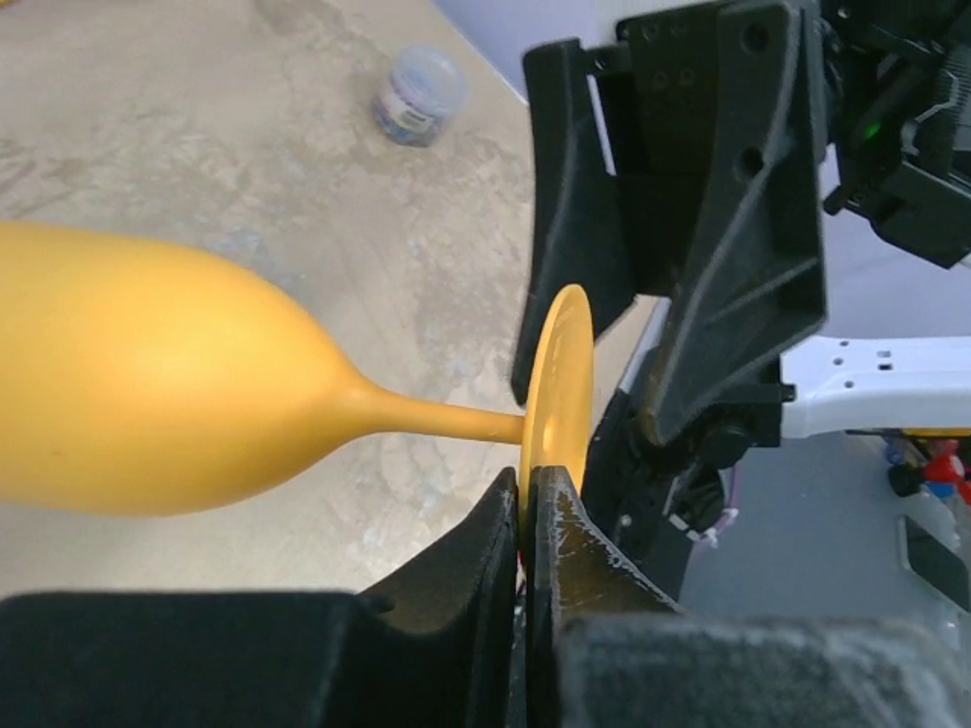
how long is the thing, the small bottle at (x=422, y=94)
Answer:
78 mm
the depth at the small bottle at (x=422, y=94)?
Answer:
496 mm
